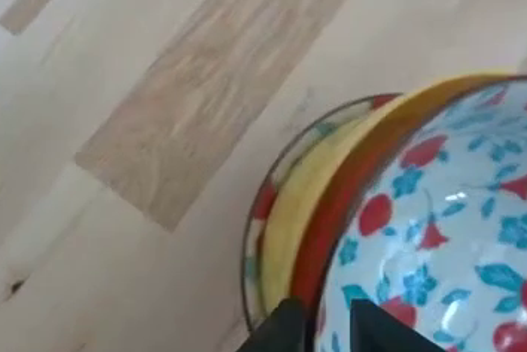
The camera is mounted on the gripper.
Left or right of the claw is the top floral bowl near column 480, row 245?
A) left B) right
-> B)
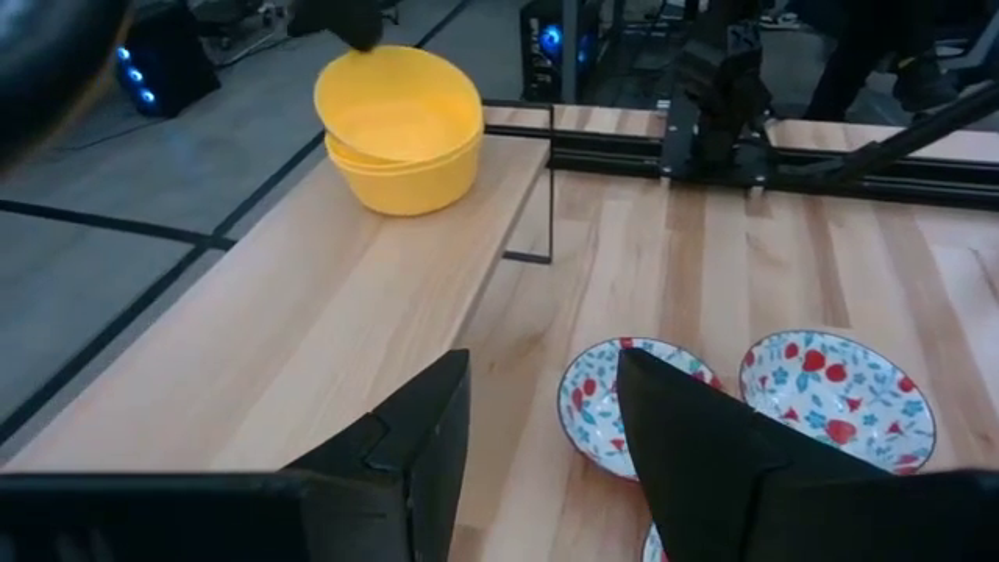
Left or right of the claw is the patterned bowls near column 598, row 397?
A) left B) right
-> B)
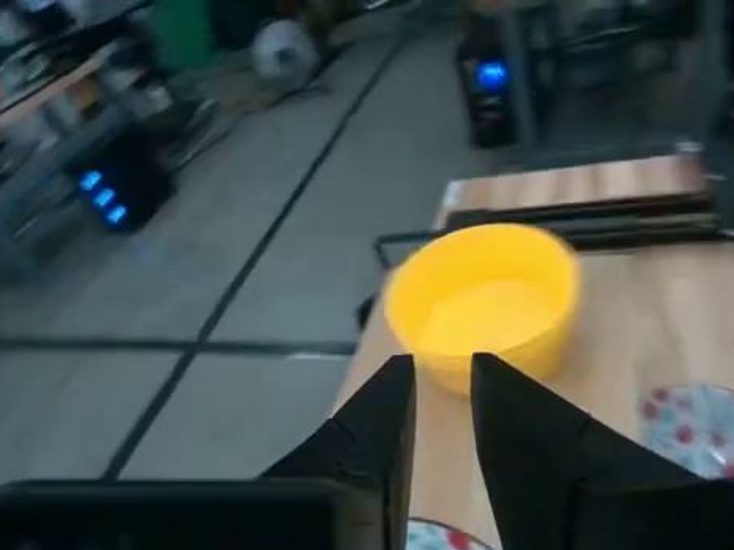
Left or right of the claw is the plain yellow mini bowl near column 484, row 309?
A) right B) left
-> A)
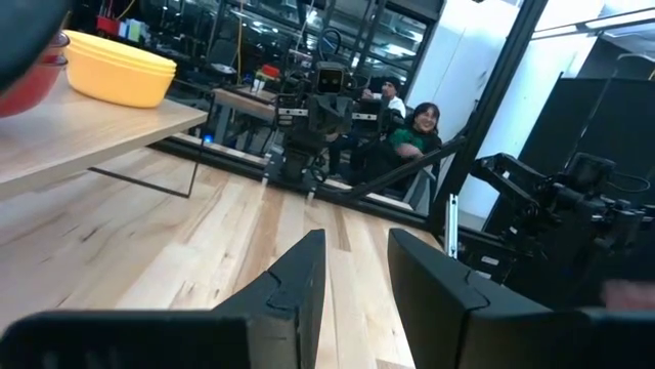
Left or right of the claw is the yellow bowl near column 117, row 70?
A) right B) left
-> B)
